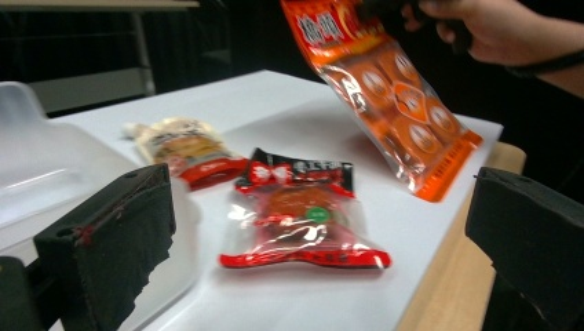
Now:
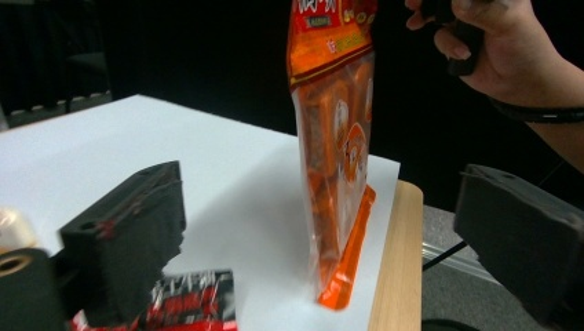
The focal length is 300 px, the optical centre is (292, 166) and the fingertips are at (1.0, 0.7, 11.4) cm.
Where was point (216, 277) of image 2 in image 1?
[342, 165]
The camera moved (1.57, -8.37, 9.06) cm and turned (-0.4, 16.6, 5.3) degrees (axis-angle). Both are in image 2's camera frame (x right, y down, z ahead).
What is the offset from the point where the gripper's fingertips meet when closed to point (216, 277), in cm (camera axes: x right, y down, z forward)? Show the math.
Match in image 1: (342, 165)
Lens distortion: small
Without the rotation = (342, 165) rotated by (0.4, -16.6, -5.3) degrees = (254, 162)
Disparity in y = 162 - 277 = -115 px
Pixels from centre = 162 - 166 = -4 px
Depth = (focal length * move down - pixels from centre * move ahead) / disparity = (300 * (-8.37) - (-4) * 9.06) / (-115) = (-2511 - (-36.24)) / (-115) = -2474.76 / (-115) = 21.5 cm
Right of the camera = (x - centre x) * depth / focal length = (216 - 292) * 21.5 / 300 = -5.4 cm
Down from the camera = (y - centre y) * depth / focal length = (277 - 166) * 21.5 / 300 = 8.0 cm
Offset = (right, down, depth) - fingertips = (-5.4, 8.0, 21.5) - (1.0, 0.7, 11.4) = (-6.4, 7.3, 10.1) cm
Is that point where the fingertips would close? no
